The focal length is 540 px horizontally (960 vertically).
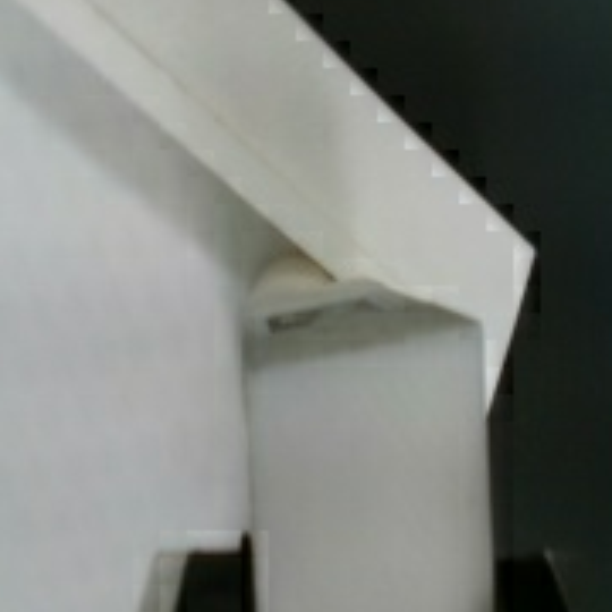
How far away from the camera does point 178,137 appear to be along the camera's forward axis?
125 mm

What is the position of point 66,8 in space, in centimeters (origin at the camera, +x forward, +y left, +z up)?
(11.9, 5.2, 3.6)

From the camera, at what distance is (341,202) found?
131 mm

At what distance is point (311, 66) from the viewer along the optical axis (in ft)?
0.413

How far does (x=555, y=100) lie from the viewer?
164 mm

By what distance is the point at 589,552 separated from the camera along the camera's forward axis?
0.185 metres

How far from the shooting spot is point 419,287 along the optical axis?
0.445ft

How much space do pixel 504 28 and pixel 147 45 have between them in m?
0.103

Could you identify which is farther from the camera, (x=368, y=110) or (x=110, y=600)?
(x=110, y=600)

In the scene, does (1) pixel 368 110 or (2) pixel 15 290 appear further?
(2) pixel 15 290

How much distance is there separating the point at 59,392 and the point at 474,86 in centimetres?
13.1

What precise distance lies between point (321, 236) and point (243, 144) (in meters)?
0.022

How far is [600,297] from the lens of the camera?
17.4cm

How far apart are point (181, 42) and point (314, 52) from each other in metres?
0.030

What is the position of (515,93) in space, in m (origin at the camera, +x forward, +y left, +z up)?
(0.162, -0.064, 0.037)

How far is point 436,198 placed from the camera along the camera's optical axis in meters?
0.134

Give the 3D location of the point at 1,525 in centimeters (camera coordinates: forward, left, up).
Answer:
(15.8, 8.7, -3.5)

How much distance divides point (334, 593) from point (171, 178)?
98mm

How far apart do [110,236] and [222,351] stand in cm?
3.6

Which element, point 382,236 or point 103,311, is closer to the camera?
point 382,236

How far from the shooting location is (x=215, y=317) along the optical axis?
0.158m
